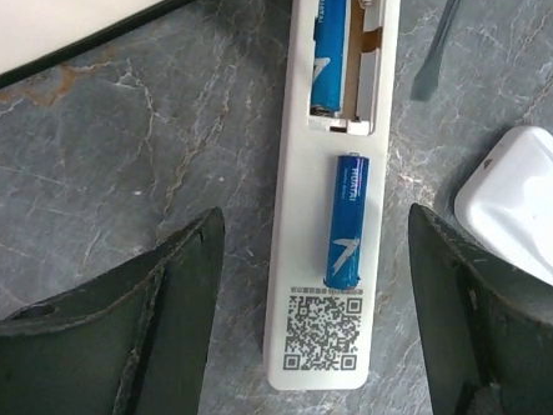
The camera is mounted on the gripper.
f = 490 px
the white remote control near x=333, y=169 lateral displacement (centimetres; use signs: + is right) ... 0.6
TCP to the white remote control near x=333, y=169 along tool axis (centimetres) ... 2.1
